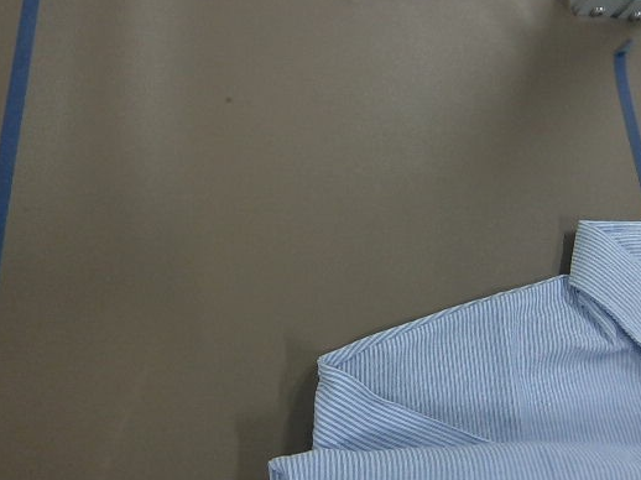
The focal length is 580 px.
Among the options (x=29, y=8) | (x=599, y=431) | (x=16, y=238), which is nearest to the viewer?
(x=16, y=238)

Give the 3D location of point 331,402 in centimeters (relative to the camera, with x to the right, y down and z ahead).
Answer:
(0.5, 8.1, 28.8)

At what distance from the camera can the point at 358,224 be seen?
1.101ft

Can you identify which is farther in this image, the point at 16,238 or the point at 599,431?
the point at 599,431

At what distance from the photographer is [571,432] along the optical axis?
0.32m

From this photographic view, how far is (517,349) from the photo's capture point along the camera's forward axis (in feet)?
1.07

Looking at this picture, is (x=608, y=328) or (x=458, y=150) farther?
(x=458, y=150)

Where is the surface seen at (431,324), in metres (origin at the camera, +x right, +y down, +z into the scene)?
(0.062, 0.047, 0.322)

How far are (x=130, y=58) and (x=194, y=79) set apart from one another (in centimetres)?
4.0

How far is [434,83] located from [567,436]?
0.23 metres

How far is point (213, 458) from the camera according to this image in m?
0.28

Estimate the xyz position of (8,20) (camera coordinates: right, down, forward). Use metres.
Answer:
(-0.186, -0.131, 0.337)

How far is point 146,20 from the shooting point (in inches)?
13.94

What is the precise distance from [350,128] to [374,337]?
0.426 feet

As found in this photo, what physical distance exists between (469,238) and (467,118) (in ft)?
0.27

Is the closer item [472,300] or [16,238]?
[16,238]

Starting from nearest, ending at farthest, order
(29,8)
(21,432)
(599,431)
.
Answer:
(21,432) < (599,431) < (29,8)

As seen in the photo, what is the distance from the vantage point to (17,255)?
295 mm

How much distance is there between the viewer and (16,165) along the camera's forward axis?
1.016 ft

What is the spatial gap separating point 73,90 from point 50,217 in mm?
79

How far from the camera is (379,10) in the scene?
39.1 cm

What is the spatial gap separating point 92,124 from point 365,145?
161 millimetres

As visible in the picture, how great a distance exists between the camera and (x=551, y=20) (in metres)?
0.42
